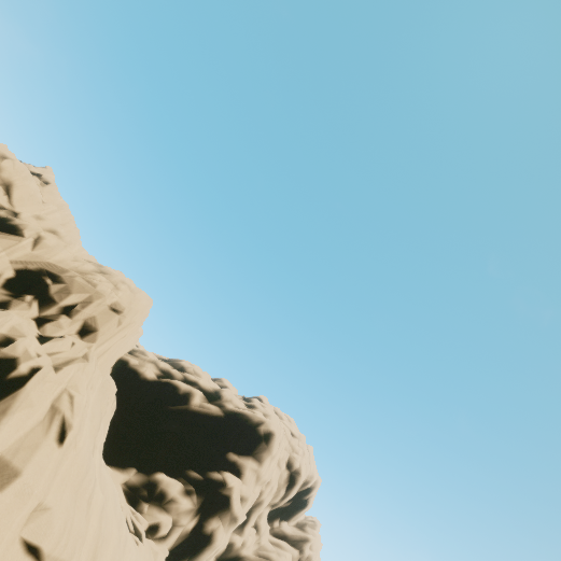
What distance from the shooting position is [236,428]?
29.7 metres

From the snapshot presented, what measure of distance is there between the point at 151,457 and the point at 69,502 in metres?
16.3

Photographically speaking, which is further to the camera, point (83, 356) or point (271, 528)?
point (271, 528)

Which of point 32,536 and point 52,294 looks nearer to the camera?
point 32,536

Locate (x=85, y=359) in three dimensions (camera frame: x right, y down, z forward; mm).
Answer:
(-8962, 3532, 15464)

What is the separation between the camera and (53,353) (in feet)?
46.5

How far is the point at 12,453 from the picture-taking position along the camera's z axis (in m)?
9.45

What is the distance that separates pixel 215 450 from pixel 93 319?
51.3 feet

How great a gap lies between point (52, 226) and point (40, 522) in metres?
19.7

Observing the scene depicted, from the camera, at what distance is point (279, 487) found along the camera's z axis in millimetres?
33787

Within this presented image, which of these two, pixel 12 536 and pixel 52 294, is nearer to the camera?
pixel 12 536

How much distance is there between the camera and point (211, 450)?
2783 centimetres

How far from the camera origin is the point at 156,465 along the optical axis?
980 inches

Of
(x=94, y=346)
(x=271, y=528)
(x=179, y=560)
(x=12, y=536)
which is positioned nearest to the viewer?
(x=12, y=536)

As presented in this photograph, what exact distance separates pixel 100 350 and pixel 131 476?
992cm

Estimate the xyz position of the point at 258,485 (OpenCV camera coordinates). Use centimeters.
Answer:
(-201, 1714, 3014)

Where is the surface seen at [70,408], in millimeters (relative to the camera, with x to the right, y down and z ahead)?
(-7424, 4451, 11970)

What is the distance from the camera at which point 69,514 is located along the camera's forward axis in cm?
1023

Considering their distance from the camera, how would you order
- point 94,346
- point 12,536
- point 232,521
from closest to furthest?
point 12,536
point 94,346
point 232,521

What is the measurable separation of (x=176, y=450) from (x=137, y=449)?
291 cm

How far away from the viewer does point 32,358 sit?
1237 centimetres

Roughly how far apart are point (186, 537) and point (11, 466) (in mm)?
19166

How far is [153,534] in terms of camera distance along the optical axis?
21828 millimetres
